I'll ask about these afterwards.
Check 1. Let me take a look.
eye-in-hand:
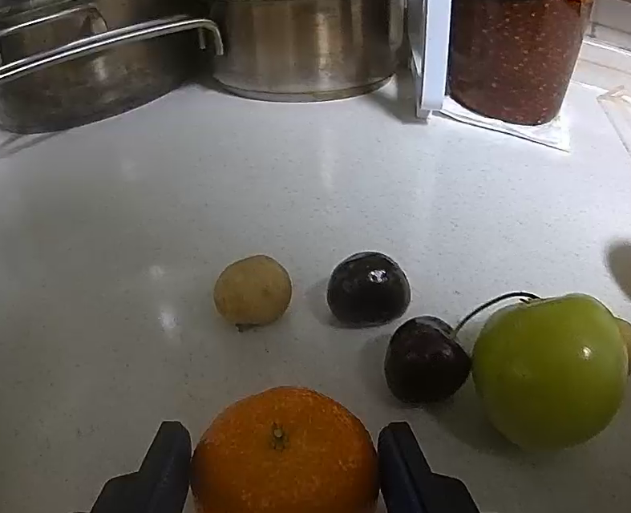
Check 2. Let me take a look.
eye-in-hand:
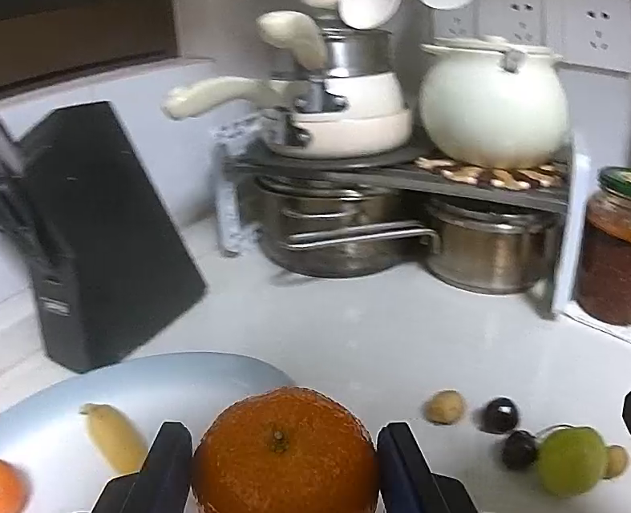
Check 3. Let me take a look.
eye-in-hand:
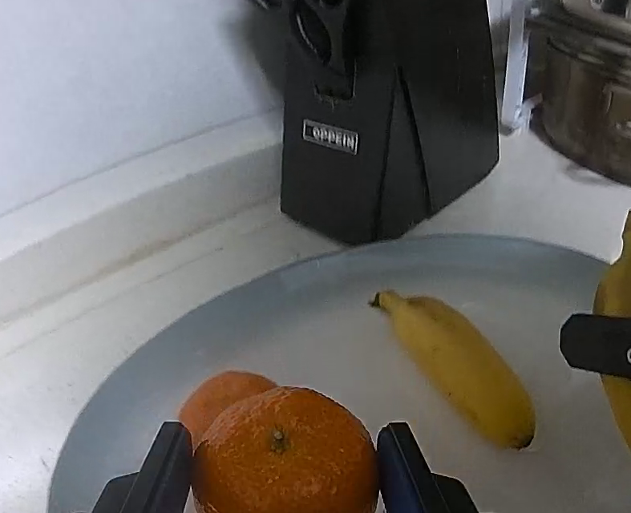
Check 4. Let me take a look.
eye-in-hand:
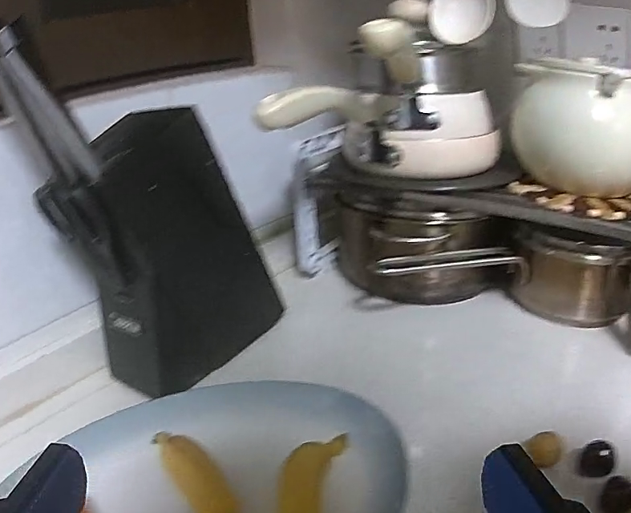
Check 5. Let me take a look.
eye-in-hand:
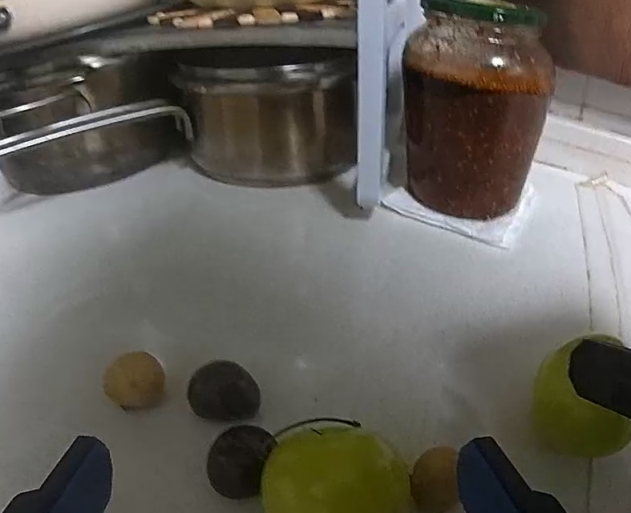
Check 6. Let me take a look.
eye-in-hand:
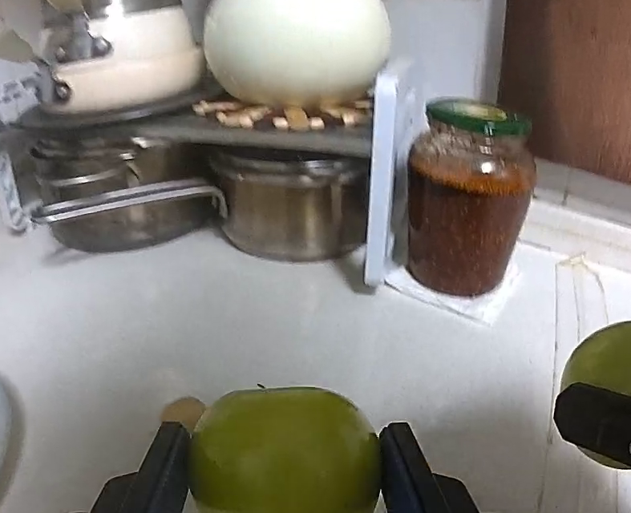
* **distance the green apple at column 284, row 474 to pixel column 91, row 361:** 26.6 centimetres.
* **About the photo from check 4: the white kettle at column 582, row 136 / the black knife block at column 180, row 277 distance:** 37.2 centimetres.
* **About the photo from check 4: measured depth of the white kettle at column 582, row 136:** 39.4 centimetres.
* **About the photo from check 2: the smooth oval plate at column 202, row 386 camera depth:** 37.8 centimetres.
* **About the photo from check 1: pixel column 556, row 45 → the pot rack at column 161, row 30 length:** 25.2 centimetres.
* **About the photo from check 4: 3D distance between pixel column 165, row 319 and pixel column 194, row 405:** 7.1 centimetres.
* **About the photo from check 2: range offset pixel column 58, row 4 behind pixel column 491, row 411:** 14.1 centimetres.
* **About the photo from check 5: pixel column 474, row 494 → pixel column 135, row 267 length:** 24.6 centimetres.
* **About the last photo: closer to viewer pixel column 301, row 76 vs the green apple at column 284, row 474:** The green apple at column 284, row 474.
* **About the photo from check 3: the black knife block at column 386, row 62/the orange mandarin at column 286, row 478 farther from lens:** The black knife block.
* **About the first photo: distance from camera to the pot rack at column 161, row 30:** 28.9 centimetres.
